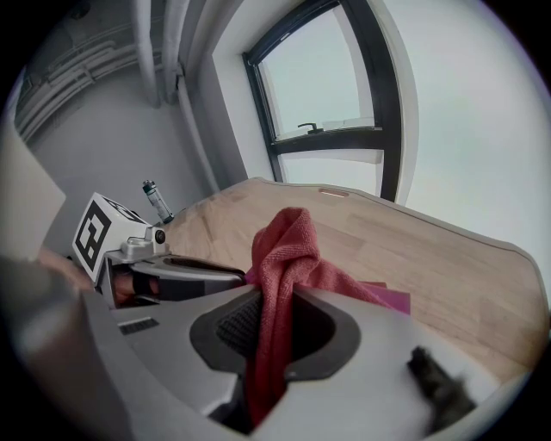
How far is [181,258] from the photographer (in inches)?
4.98

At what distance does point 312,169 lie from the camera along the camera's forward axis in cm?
92.3

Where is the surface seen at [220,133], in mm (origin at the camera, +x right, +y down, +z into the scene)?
(-526, -798, 1043)

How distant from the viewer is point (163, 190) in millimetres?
1421

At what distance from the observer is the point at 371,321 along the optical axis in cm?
4.1

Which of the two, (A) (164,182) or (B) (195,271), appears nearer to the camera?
(B) (195,271)

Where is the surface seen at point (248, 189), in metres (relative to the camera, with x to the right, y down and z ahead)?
(-0.159, -0.167, 0.709)

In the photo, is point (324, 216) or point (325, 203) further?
point (325, 203)

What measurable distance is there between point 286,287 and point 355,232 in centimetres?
21.7

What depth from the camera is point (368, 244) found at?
20.6 centimetres

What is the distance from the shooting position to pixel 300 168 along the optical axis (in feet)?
3.345

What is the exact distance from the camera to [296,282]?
9.2 centimetres

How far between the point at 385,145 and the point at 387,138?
0.121 ft

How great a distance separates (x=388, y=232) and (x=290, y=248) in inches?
9.43

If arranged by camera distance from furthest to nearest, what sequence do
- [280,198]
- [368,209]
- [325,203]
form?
[280,198] > [325,203] > [368,209]

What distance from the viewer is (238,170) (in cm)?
111.8

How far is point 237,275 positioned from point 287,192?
17.08 inches

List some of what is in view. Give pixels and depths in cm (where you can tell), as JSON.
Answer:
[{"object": "cloth", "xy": [279, 258], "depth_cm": 9.4}, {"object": "book", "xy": [393, 299]}]
